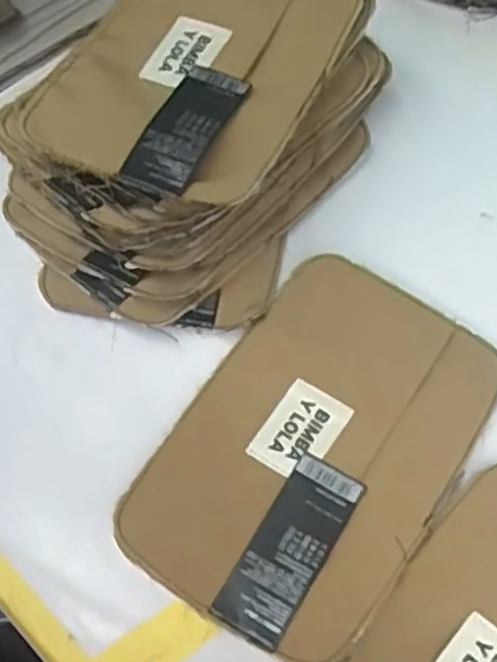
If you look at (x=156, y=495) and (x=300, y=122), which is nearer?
(x=156, y=495)

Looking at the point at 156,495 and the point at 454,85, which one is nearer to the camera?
the point at 156,495

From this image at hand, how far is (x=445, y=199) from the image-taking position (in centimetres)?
43.8

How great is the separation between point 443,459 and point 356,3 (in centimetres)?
26.0

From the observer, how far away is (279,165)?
415 millimetres

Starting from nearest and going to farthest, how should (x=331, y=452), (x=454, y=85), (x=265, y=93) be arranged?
(x=331, y=452)
(x=265, y=93)
(x=454, y=85)

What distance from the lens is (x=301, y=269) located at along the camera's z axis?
1.323 ft

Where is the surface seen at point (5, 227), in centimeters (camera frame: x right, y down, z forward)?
(-13.7, -5.6, 41.6)

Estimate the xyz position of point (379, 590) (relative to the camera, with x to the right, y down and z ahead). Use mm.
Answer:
(61, 121, 322)

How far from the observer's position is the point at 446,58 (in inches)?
18.89

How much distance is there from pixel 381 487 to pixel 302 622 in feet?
0.248

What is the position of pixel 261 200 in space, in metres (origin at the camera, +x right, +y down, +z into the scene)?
(0.007, -0.070, 0.412)

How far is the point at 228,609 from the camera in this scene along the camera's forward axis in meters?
0.317

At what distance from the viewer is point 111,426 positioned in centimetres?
36.5

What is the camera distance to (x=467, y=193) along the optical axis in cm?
44.0

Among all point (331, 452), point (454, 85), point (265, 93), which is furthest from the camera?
point (454, 85)

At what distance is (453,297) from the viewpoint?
1.368 ft

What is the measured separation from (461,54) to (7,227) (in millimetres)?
303

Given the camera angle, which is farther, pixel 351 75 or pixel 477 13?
pixel 477 13

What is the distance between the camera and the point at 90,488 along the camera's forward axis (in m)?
0.354

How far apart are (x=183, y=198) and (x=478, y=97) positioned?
223mm

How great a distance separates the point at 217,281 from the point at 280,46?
0.137 meters

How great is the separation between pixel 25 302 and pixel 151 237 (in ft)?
0.257
